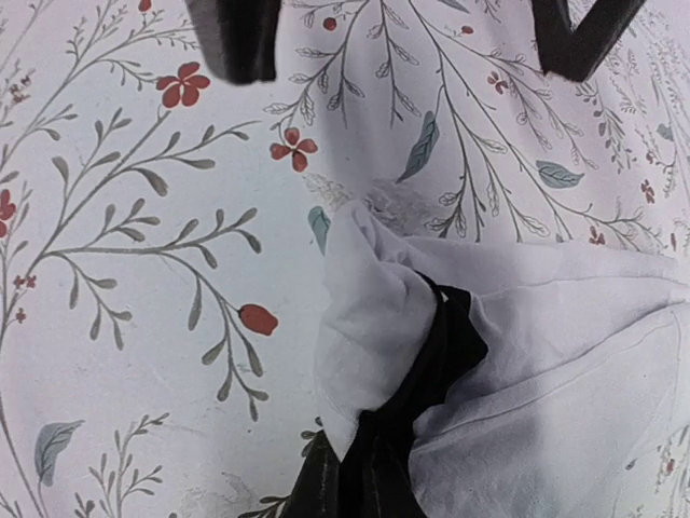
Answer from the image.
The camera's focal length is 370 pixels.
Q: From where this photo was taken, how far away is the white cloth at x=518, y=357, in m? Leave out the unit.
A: 0.109
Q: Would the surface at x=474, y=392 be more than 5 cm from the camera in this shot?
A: Yes
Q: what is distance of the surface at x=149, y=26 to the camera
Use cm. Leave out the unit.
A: 10.8
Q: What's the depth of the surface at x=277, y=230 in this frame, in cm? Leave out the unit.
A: 10.6
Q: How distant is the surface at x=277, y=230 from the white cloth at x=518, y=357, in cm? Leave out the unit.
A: 8.7
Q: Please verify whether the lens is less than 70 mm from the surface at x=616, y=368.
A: No
